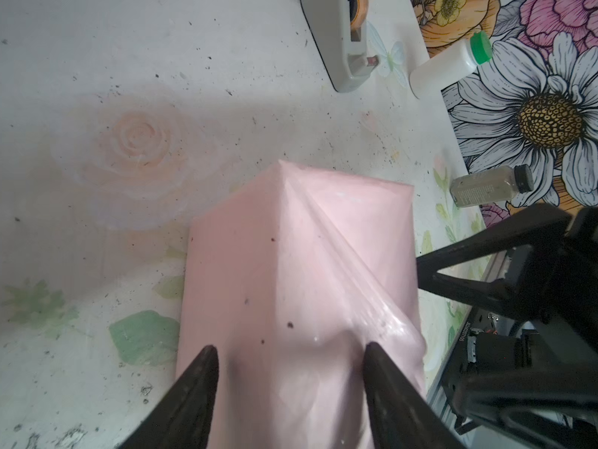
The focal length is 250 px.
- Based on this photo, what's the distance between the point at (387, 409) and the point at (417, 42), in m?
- Close to 0.595m.
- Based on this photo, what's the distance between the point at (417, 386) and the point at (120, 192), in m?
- Close to 0.194m.
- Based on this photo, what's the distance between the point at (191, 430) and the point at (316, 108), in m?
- Close to 0.285m.
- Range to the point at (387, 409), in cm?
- Roughly 7.6cm.
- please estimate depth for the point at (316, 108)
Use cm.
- Roughly 28.8cm from the viewpoint.
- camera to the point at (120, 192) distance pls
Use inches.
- It's roughly 6.5in from the lens.
